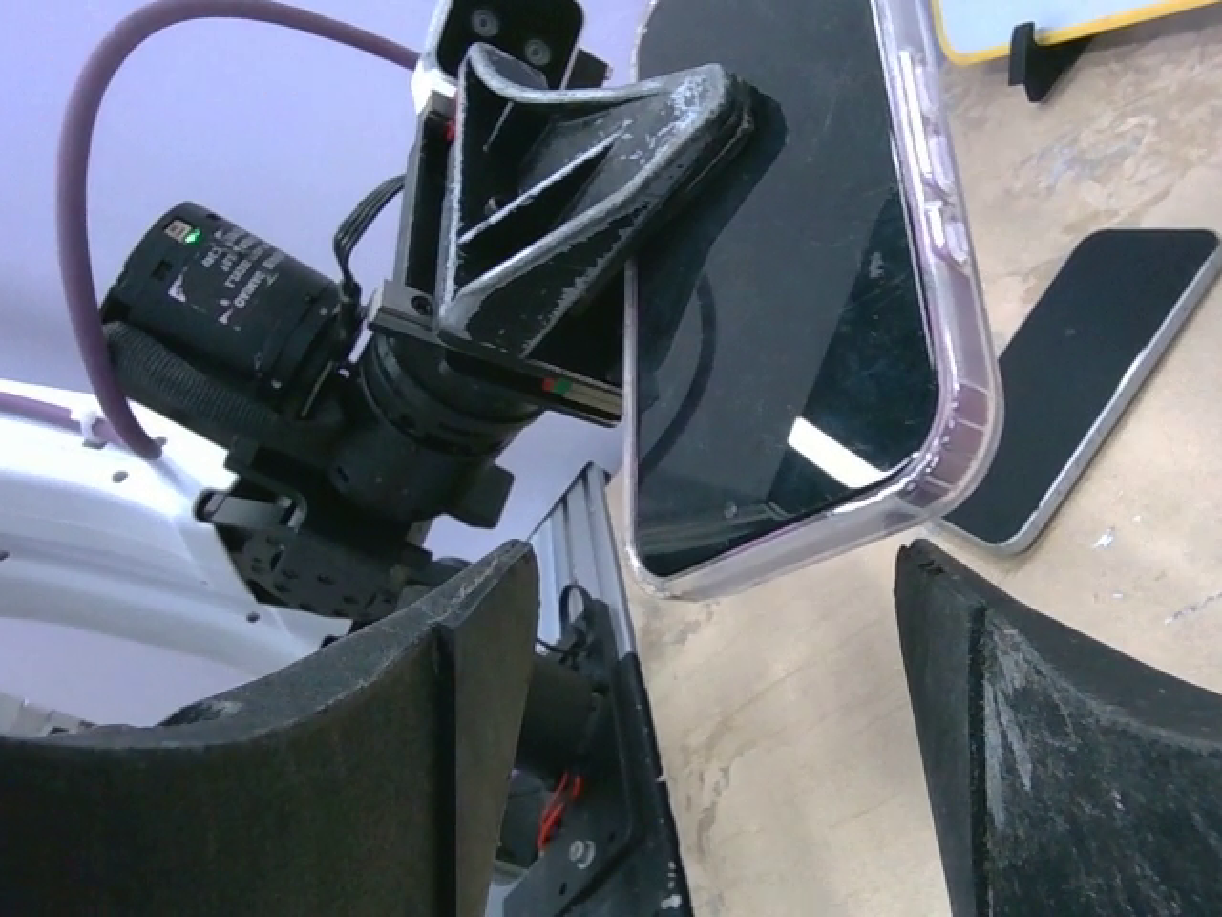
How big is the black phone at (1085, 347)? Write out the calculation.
Real span ≈ 14.4 cm
Edges: (961, 530), (1166, 230)
Span in the image = √((1166 − 961)² + (530 − 230)²) = 363 px
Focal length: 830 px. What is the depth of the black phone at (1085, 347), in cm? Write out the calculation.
Depth = focal length × real span / span in the image = 830 × 14.4 / 363 = 32.9 cm
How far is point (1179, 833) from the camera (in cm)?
5.7
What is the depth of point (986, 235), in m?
0.44
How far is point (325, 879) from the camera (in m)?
0.07
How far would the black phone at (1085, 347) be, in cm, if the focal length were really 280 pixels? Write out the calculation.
Depth = focal length × real span / span in the image = 280 × 14.4 / 363 = 11.1 cm
